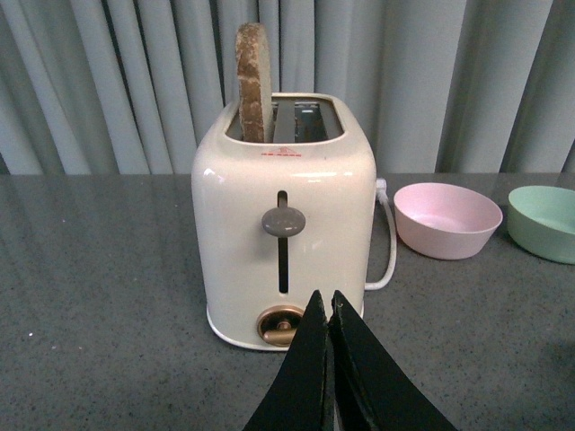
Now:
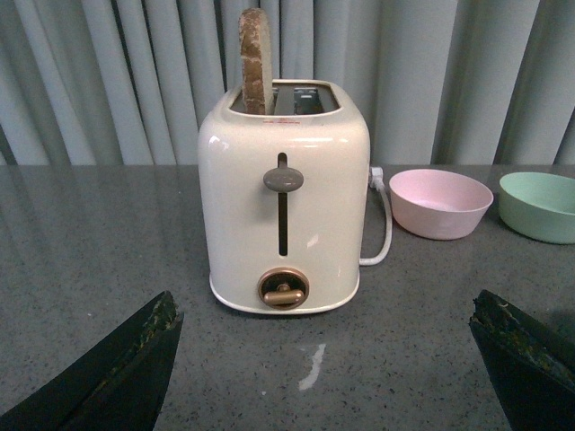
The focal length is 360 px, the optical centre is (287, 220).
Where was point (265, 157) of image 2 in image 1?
[264, 194]
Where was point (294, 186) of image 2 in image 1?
[295, 230]
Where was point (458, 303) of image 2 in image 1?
[467, 333]
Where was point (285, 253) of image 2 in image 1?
[285, 291]
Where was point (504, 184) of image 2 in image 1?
[513, 199]
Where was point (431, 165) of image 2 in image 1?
[436, 175]
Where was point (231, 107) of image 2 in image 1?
[227, 131]
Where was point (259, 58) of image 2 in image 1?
[257, 79]
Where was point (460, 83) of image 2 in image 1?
[466, 90]
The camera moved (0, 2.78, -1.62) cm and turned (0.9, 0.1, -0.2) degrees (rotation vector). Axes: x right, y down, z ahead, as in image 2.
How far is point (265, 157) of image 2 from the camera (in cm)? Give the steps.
In image 1: (264, 194)
Lens distortion: small
Without the rotation = (264, 194) rotated by (-0.9, -0.1, 0.2) degrees = (263, 200)
Parallax in y = 200 - 157 = 43 px
Pixels from centre = 200 - 220 = -20 px
Depth = (focal length * move down - pixels from centre * move ahead) / parallax = (360 * 2.78 - (-20) * (-1.62)) / 43 = (1000.8 - 32.4) / 43 = 968.4 / 43 = 22.5 cm
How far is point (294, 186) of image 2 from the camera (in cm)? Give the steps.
In image 1: (295, 230)
Lens distortion: small
Without the rotation = (295, 230) rotated by (-0.9, -0.1, 0.2) degrees = (294, 236)
Parallax in y = 236 - 186 = 50 px
Pixels from centre = 236 - 220 = 16 px
Depth = (focal length * move down - pixels from centre * move ahead) / parallax = (360 * 2.78 - 16 * (-1.62)) / 50 = (1000.8 - (-25.92)) / 50 = 1026.72 / 50 = 20.5 cm
